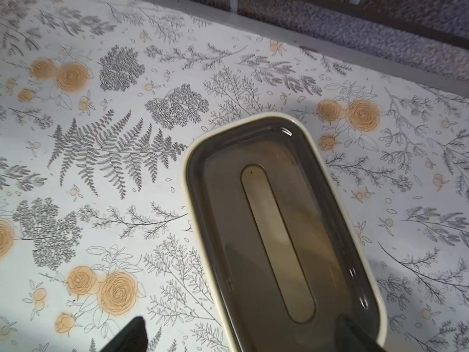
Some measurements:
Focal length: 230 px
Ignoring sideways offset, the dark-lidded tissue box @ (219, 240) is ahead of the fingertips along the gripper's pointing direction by 3 inches.
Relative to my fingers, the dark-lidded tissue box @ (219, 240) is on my left.
